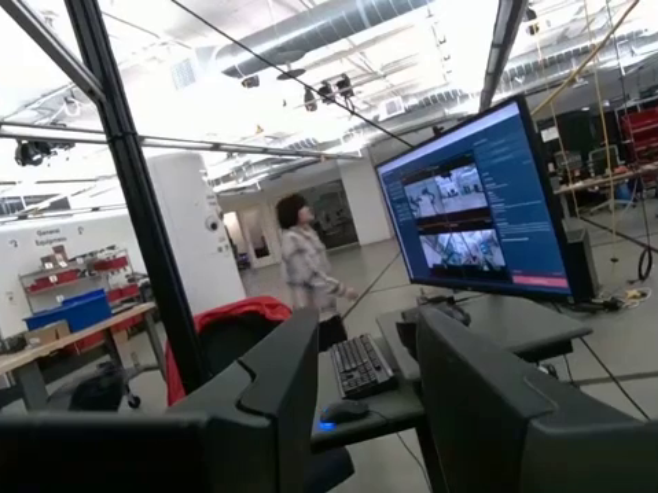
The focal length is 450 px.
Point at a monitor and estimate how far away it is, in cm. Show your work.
Position in the image: (473, 208)
Opposite edges: (450, 131), (498, 291)
Span in the image = sqrt((498 - 450)^2 + (291 - 131)^2) = 167 px
Actual span: about 41.1 cm
Depth = focal length * actual span / span in the image = 450 * 41.1 / 167 = 110.7 cm
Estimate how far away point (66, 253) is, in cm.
547.6
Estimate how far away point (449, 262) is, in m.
1.269
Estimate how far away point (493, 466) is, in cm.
6.7
